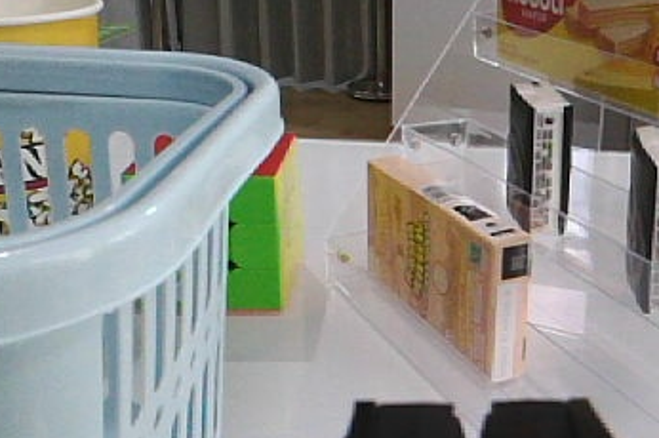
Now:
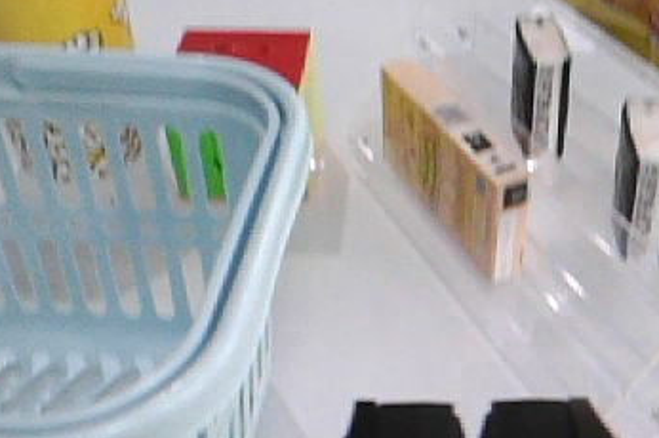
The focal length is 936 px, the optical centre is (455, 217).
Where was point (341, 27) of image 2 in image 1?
[328, 175]
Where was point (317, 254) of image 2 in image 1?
[286, 361]
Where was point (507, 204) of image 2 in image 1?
[506, 272]
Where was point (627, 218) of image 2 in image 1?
[646, 255]
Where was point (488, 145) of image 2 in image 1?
[484, 215]
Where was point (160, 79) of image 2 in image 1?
[113, 70]
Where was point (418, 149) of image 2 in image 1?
[405, 244]
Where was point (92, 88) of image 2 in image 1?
[36, 86]
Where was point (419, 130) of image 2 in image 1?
[407, 221]
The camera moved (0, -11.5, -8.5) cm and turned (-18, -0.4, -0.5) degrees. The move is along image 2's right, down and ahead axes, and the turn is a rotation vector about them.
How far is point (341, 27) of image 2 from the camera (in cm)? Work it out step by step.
In image 1: (328, 175)
Lens distortion: small
With the camera's turn undone = (328, 175) rotated by (18, 0.4, 0.5) degrees = (328, -135)
Parallax in y = -135 − 27 = -162 px
Pixels from centre = -135 − 217 = -352 px
Depth = (focal length × move down − pixels from centre × move ahead) / parallax = (936 × (-11.5) − (-352) × (-8.5)) / (-162) = (-10764 − 2992) / (-162) = -13756 / (-162) = 84.9 cm
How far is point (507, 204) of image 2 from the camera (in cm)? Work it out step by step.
In image 1: (506, 272)
Lens distortion: small
With the camera's turn undone = (506, 272) rotated by (18, 0.4, 0.5) degrees = (515, -27)
Parallax in y = -27 − 204 = -231 px
Pixels from centre = -27 − 217 = -244 px
Depth = (focal length × move down − pixels from centre × move ahead) / parallax = (936 × (-11.5) − (-244) × (-8.5)) / (-231) = (-10764 − 2074) / (-231) = -12838 / (-231) = 55.6 cm
